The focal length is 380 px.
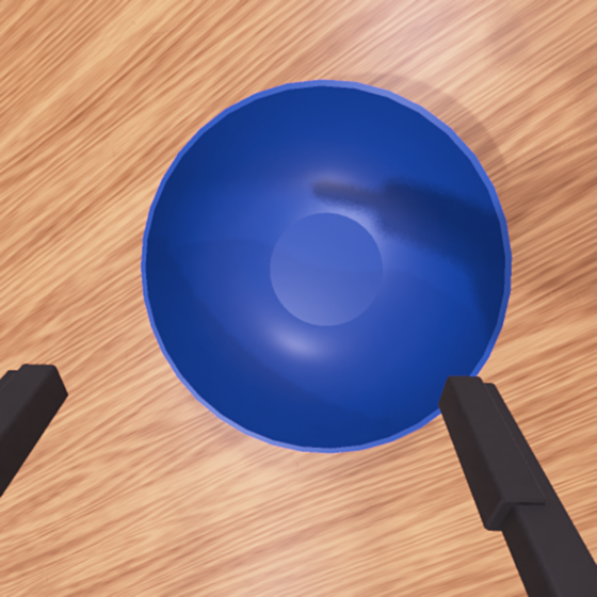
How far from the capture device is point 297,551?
31.0cm

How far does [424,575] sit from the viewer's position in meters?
0.29

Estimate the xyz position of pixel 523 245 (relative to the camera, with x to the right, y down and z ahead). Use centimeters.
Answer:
(14.7, -3.4, 25.0)

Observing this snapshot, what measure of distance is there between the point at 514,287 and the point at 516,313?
0.059 feet

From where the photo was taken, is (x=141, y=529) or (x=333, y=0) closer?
(x=333, y=0)

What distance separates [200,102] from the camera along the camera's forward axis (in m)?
0.28

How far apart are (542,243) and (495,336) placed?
3.89 inches

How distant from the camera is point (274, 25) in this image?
0.850ft

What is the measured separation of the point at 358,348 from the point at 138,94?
246 mm

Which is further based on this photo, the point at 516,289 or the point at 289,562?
the point at 289,562

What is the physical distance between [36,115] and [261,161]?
0.20 m

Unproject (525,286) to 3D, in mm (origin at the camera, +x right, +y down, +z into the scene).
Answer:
(150, -8, 253)

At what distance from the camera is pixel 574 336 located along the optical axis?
0.25 metres

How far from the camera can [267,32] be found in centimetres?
26.1

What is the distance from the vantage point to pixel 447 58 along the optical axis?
0.798ft

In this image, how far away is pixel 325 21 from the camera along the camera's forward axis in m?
0.25

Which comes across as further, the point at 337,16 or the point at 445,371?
the point at 337,16
